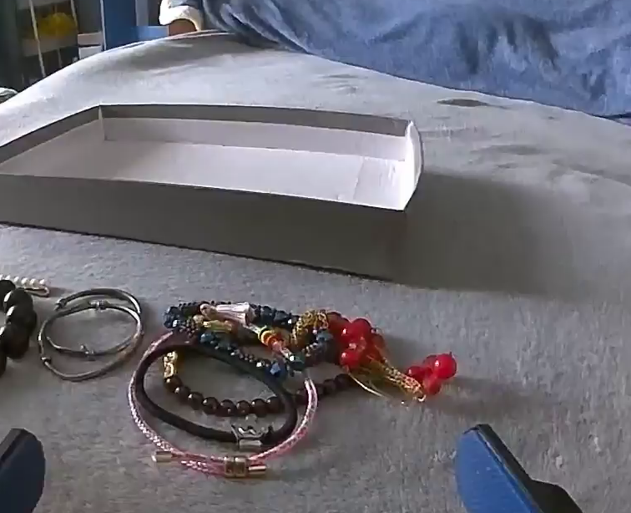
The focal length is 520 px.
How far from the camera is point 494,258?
28.4 centimetres

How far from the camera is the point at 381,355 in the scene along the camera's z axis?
0.648ft

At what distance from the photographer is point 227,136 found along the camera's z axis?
431 millimetres

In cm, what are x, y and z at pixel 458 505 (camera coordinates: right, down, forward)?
(4.6, 7.4, 13.9)

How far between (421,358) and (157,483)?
114 mm

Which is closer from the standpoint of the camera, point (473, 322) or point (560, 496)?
point (560, 496)

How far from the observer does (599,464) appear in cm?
15.3

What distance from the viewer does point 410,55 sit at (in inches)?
38.46

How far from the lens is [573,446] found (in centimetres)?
16.1

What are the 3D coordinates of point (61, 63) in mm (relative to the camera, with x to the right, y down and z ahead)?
(-1144, -921, 2061)

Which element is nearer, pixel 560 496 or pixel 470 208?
pixel 560 496

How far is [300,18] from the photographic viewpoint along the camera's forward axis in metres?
1.049

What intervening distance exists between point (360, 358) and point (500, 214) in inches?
7.96

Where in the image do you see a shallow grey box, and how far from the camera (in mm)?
(167, 212), 262 mm

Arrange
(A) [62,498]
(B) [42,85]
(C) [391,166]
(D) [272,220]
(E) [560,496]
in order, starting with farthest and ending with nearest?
(B) [42,85]
(C) [391,166]
(D) [272,220]
(A) [62,498]
(E) [560,496]

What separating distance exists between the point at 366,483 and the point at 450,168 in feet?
1.077

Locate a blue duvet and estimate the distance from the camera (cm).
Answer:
[502,28], 91.3 cm

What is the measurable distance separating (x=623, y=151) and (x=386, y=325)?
0.549 meters

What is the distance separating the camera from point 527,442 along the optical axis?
0.163 metres
